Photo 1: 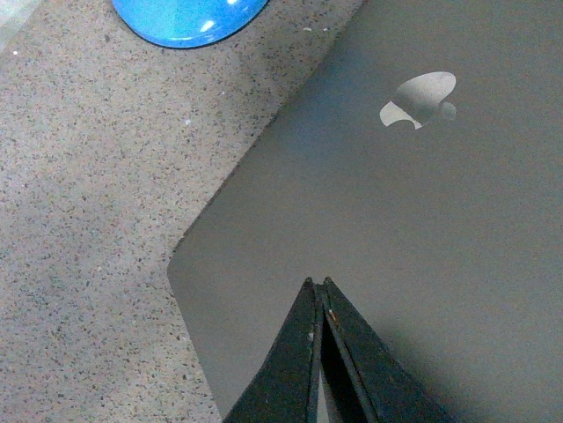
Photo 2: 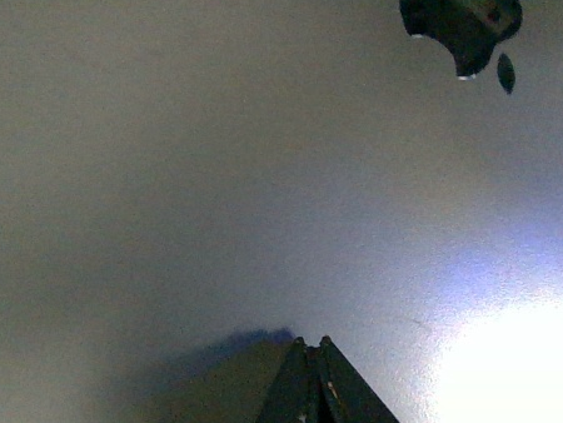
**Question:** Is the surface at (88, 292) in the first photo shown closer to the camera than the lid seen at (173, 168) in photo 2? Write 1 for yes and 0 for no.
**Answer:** 0

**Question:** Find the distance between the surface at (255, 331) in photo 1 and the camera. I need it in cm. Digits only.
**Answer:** 21.5

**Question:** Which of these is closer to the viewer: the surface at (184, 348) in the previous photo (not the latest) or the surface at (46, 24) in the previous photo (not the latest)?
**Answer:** surface at (184, 348) in the previous photo (not the latest)

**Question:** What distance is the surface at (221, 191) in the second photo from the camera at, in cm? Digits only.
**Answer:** 11.1

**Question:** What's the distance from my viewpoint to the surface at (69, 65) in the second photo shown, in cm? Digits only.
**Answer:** 11.3

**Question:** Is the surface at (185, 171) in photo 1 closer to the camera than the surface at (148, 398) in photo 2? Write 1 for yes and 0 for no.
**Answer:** 0

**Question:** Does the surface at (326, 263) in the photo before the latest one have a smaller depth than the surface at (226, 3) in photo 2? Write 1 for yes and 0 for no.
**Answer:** 0

